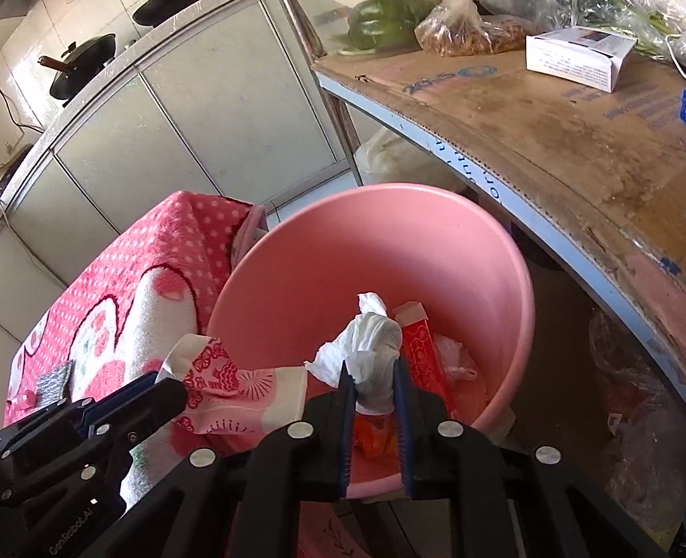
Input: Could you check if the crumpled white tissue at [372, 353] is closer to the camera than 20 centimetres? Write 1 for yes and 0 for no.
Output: 1
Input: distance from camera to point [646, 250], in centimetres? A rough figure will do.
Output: Estimated at 8 centimetres.
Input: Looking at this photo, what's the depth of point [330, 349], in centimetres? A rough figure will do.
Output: Estimated at 14 centimetres.
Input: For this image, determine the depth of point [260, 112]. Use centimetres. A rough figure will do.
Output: Approximately 86 centimetres.
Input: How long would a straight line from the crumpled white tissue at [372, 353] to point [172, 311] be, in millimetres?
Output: It comes to 170 millimetres.
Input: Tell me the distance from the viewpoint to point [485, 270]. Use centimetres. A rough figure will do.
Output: Point [485, 270] sits about 22 centimetres away.
